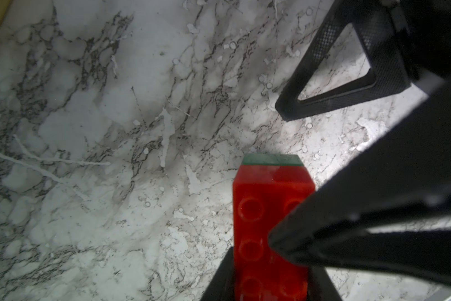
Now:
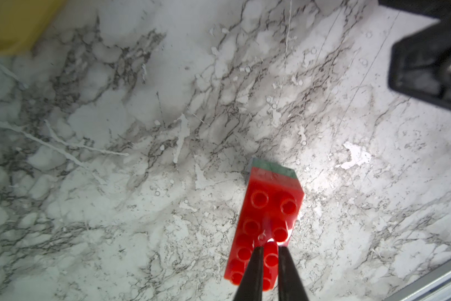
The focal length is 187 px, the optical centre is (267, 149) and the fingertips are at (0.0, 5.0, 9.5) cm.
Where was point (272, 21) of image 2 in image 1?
out of view
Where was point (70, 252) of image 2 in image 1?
[62, 280]
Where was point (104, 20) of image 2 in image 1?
[62, 10]
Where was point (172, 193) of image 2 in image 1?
[164, 201]
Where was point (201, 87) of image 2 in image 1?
[181, 74]
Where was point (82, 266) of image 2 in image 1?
[76, 293]
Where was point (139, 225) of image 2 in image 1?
[132, 243]
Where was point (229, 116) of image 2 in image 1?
[218, 104]
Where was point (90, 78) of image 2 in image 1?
[55, 80]
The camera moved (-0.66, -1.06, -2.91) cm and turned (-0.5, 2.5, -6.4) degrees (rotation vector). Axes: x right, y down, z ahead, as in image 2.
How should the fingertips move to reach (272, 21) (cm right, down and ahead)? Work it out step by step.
Same point in image 1: out of view, so can't triangulate
Depth by eye ≈ 16.5 cm
Right of the camera ≈ 0.4 cm
Down from the camera ≈ -10.7 cm
Offset = (right, down, depth) - fingertips = (0.4, -10.7, 16.5) - (0.0, 5.0, 9.5) = (0.4, -15.7, 7.0) cm
Would closing now pinch that exact spot? no
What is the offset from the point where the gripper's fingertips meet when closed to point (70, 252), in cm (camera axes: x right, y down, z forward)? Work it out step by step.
Same point in image 1: (62, 280)
Lens distortion: small
Corrected for the turn = (62, 280) rotated by (0.5, -2.5, 6.4) degrees = (30, 259)
Parallax in x = 30 - 70 = -40 px
Pixels from centre = 30 - 267 = -237 px
Depth = (focal length × move right - pixels from centre × move ahead) / parallax = (187 × (-0.66) - (-237) × (-2.91)) / (-40) = (-123.42 - 689.67) / (-40) = -813.09 / (-40) = 20.3 cm
Right of the camera ≈ -21.5 cm
Down from the camera ≈ 10.5 cm
Offset = (right, down, depth) - fingertips = (-21.5, 10.5, 20.3) - (0.0, 5.0, 9.5) = (-21.5, 5.5, 10.8) cm
Would closing now pinch that exact spot? no
